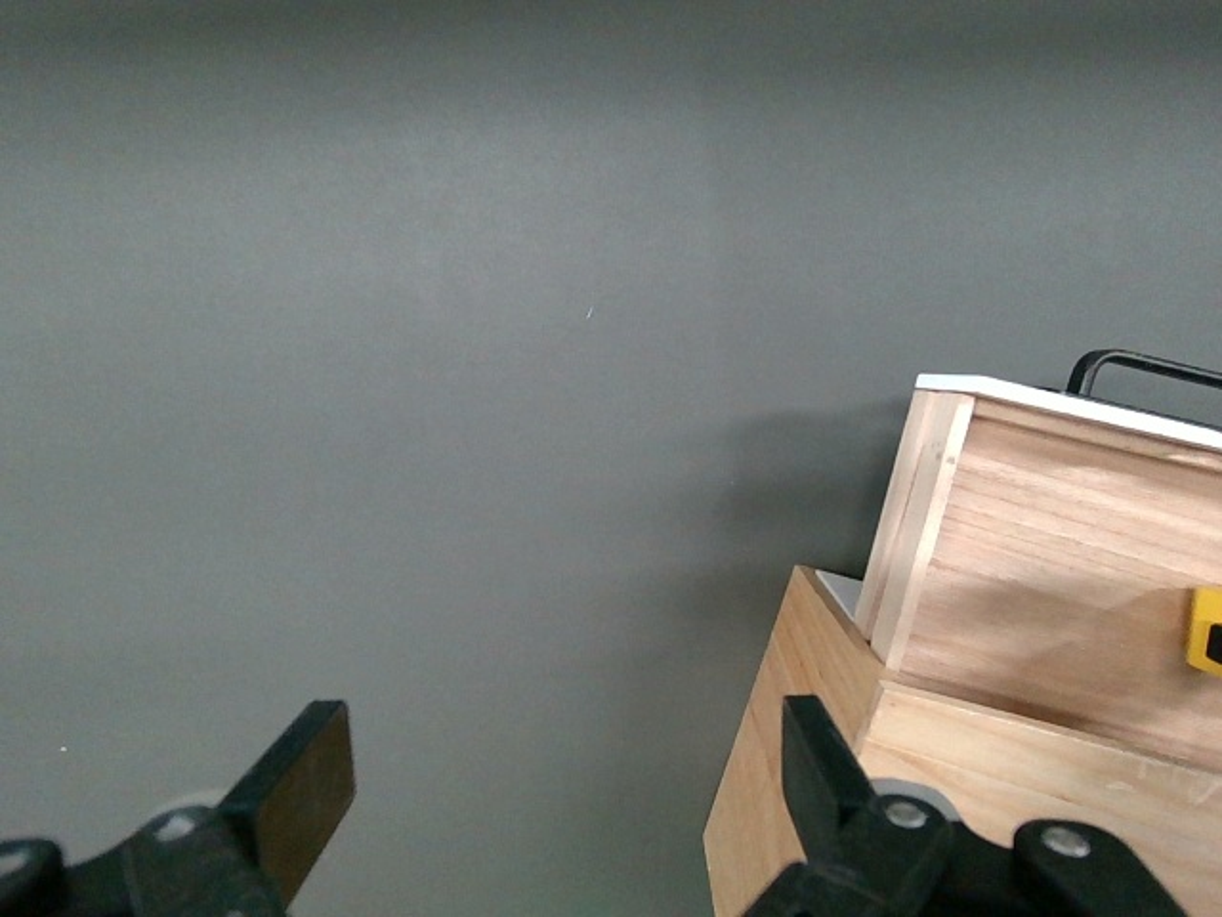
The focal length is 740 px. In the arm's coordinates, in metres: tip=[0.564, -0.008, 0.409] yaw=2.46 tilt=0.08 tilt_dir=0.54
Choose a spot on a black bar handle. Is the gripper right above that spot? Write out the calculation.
Black bar handle: at (1093, 362)
Spot straight below the gripper: (617, 461)
Gap right in the picture: about 0.274 m
Gap up in the picture: about 0.074 m
Picture right, in the arm's axes = (cos(yaw), sin(yaw)) = (cos(2.46), sin(2.46)) = (-0.777, 0.630)
Picture up, in the arm's axes = (-sin(yaw), cos(yaw)) = (-0.630, -0.777)
Move = gap right * picture right + gap up * picture up = 0.274 * (-0.777, 0.630) + 0.074 * (-0.630, -0.777) = (-0.260, 0.115) m
New position = tip + move = (0.564, -0.008) + (-0.260, 0.115) = (0.304, 0.107) m
Distance to move = sqrt((-0.260)^2 + 0.115^2) = 0.284 m
Lined up (within 0.02 m)? 0.284 >= 0.02, so no
